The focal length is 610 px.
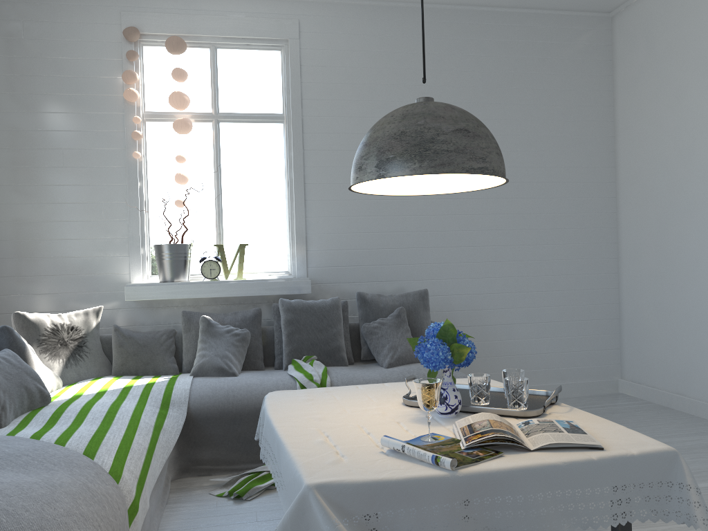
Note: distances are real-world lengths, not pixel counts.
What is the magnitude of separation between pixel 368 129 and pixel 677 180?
266 centimetres

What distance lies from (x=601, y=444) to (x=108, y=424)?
2.42m

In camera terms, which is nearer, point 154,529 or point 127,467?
point 127,467

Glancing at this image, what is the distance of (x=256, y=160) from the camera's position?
5392mm

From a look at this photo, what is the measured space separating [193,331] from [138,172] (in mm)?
1472

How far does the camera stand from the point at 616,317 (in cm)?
599

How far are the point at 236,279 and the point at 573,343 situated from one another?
3.25 m

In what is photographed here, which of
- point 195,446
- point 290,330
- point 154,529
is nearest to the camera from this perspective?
point 154,529

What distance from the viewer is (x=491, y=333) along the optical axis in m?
5.74

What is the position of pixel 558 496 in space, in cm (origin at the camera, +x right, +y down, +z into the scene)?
(57, 62, 172)

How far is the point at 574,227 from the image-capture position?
5900 mm

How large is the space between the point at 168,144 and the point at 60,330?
1.81m

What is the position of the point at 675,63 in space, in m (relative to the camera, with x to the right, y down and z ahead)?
(2.68, -1.78, 5.12)

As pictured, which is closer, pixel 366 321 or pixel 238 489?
pixel 238 489

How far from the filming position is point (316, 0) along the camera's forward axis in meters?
5.39

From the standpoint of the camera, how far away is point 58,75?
16.5 ft

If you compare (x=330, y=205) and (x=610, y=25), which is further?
(x=610, y=25)

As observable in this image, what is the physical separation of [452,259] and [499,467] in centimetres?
405

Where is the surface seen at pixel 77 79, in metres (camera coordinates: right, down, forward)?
(-2.27, -1.62, 5.04)

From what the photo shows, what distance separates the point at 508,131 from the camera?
18.9ft

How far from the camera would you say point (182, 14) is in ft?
17.0

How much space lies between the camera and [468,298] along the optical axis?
18.7 ft

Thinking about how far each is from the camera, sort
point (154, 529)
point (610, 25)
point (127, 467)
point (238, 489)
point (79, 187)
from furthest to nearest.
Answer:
point (610, 25) > point (79, 187) > point (238, 489) > point (154, 529) > point (127, 467)
